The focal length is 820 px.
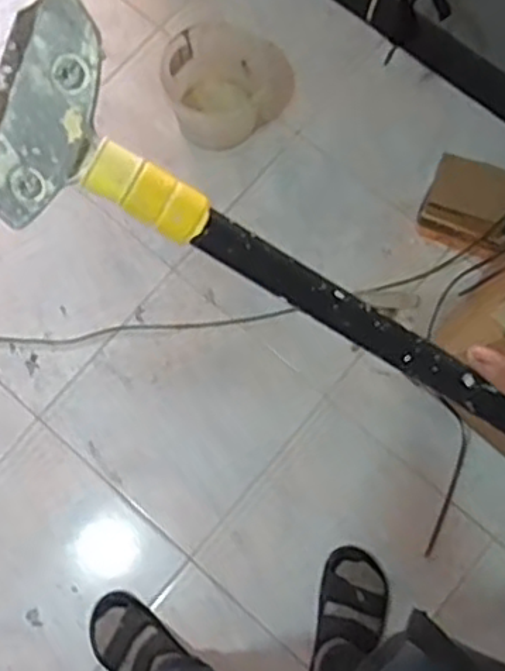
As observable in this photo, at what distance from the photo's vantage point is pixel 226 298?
66.03 inches

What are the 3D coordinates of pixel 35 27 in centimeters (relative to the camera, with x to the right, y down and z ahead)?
(-8.4, -11.9, 30.6)

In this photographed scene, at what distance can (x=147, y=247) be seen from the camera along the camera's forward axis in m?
1.734

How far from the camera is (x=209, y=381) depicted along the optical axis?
1.658 meters

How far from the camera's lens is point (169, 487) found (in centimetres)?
162.7

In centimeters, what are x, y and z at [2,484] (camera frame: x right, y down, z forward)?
(-50.0, 29.3, 162.3)

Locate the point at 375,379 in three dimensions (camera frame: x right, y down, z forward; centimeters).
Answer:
(24.8, 8.8, 167.5)

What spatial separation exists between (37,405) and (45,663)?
48.8cm

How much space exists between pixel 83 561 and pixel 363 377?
2.165ft

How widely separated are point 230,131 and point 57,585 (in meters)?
1.008

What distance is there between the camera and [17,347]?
5.565 ft

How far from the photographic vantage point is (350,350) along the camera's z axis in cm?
167.8

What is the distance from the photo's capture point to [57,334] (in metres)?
1.707

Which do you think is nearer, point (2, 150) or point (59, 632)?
point (2, 150)

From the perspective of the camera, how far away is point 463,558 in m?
1.587

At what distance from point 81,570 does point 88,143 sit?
1.406 m

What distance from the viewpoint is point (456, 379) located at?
37.3 centimetres

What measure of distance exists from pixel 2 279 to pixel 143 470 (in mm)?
508

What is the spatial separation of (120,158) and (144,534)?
1.378 m
